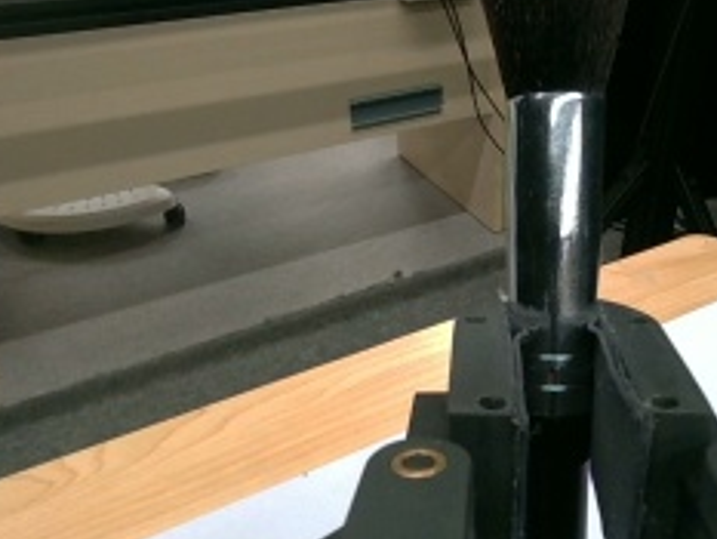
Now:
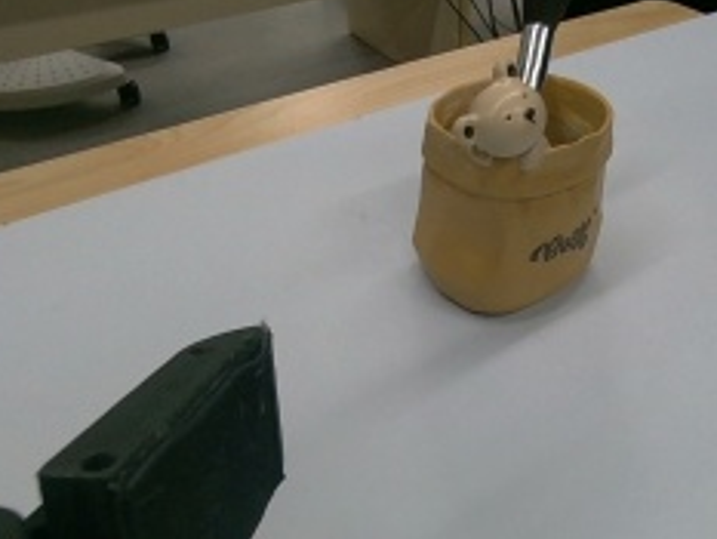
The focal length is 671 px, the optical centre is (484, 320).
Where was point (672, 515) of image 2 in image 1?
out of view
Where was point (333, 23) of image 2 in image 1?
[382, 147]
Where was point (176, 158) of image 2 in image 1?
[88, 507]
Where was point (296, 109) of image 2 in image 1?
[253, 417]
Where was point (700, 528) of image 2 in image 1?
out of view
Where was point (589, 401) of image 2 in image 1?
out of view
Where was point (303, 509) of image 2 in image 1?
out of view
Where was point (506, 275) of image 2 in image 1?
out of view
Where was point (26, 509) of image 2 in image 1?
out of view
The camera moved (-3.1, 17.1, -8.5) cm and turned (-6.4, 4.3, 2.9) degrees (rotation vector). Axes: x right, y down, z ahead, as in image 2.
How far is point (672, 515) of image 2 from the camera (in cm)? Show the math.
In image 1: out of view, so can't triangulate
Depth ≈ 22.6 cm
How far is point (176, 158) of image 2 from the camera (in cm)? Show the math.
In image 1: (88, 507)
Lens distortion: small
Corrected for the turn = (88, 507) rotated by (6.4, -4.3, -2.9) degrees = (37, 457)
Shift in y = 457 - 158 = 299 px
Pixels from centre = 457 - 320 = 137 px
Depth = (focal length * move down - pixels from centre * move ahead) / shift = (671 * 17.1 - 137 * (-8.5)) / 299 = (11474.1 - (-1164.5)) / 299 = 12638.6 / 299 = 42.3 cm
